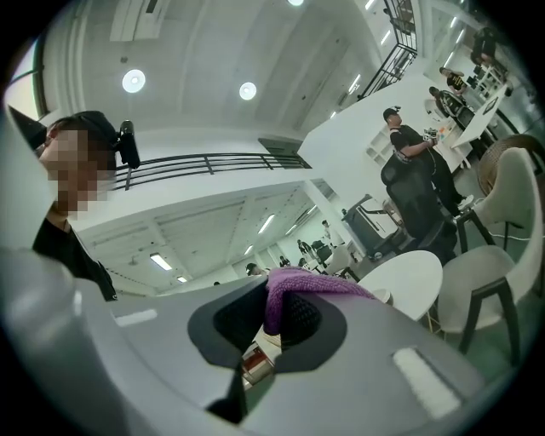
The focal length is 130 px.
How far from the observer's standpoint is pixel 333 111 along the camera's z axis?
5.488m

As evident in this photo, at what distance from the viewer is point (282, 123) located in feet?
16.538

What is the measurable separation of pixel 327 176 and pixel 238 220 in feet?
9.474

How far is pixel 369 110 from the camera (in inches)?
88.14

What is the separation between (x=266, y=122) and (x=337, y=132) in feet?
9.808

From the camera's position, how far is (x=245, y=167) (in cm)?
297.7

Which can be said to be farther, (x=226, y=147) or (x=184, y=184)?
(x=226, y=147)

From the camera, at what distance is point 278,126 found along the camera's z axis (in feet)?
16.631

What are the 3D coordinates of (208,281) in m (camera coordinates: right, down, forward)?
(-2.927, 3.105, 5.112)

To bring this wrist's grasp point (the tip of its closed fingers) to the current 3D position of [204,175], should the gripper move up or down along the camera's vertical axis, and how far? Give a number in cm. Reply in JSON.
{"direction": "up", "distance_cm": 72.9}

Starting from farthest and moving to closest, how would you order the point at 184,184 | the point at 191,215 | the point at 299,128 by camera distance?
1. the point at 299,128
2. the point at 191,215
3. the point at 184,184

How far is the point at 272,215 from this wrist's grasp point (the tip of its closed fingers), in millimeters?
3835

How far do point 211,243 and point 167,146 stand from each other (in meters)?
2.953

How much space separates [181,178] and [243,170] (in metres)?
1.218

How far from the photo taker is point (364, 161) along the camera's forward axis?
8.946ft

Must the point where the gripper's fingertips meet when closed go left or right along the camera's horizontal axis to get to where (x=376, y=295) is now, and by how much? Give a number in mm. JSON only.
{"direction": "right", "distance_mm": 515}

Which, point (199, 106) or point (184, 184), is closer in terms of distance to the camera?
point (184, 184)

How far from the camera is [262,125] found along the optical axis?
4.623 metres

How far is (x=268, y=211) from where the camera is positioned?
164.89 inches

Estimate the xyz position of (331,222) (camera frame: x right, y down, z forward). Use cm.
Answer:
(144.2, 23.2, 298.6)

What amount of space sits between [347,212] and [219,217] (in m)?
2.807

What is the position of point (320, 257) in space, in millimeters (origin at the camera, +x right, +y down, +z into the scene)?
(1369, 1269, 3452)

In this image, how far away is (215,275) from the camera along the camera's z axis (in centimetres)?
539.7

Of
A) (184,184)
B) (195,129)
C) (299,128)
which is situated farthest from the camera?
(299,128)

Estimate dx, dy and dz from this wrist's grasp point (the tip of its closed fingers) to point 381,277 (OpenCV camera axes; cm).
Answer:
(61.5, 30.4, 44.1)

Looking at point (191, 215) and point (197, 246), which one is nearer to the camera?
point (191, 215)

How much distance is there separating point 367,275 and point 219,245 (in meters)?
4.148
